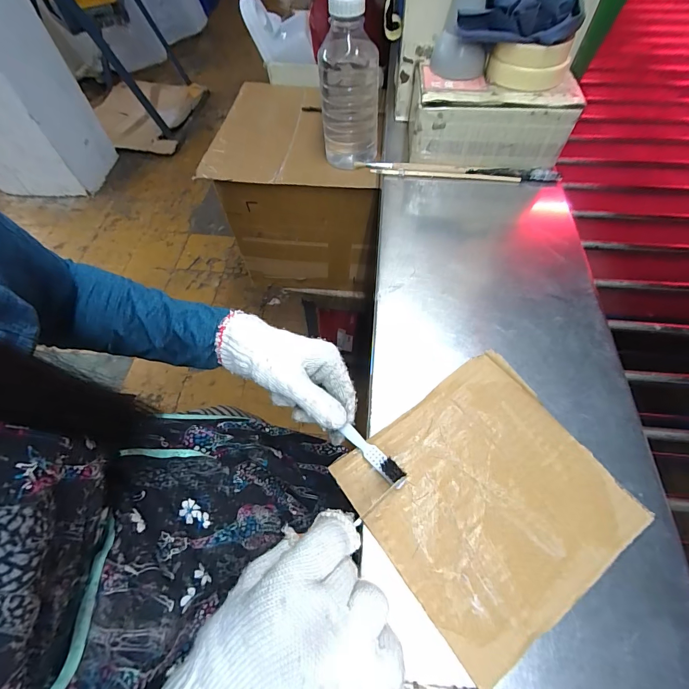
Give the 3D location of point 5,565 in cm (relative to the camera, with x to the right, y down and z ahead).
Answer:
(-14.4, 9.4, 15.2)

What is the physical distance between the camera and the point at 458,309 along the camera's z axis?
1.230 ft

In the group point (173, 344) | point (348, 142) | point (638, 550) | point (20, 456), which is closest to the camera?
point (20, 456)

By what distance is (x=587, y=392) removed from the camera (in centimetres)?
32.9

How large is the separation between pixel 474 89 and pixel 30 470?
55.4cm

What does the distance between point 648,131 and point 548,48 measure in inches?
14.96

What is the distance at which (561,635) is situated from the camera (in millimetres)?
238

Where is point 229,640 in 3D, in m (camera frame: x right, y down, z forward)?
(-0.056, 0.145, 0.176)

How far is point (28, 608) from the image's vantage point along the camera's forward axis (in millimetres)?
156

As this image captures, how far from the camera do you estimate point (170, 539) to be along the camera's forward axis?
0.273m

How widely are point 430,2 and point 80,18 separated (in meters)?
1.837

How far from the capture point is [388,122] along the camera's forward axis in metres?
0.568

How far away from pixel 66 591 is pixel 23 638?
0.035 metres

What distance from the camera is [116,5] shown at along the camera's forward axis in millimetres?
1664

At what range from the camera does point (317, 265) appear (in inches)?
31.58

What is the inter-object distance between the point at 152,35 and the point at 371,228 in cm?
237.9

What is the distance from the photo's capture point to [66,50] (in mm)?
1948

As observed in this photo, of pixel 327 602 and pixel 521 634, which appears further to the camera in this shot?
pixel 521 634

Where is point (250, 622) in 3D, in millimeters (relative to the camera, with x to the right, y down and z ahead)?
(-45, 134, 173)

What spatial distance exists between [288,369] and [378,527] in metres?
0.142

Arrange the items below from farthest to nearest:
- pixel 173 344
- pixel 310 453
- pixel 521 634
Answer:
pixel 310 453, pixel 173 344, pixel 521 634

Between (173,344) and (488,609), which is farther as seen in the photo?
(173,344)

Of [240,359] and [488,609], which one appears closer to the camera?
[488,609]
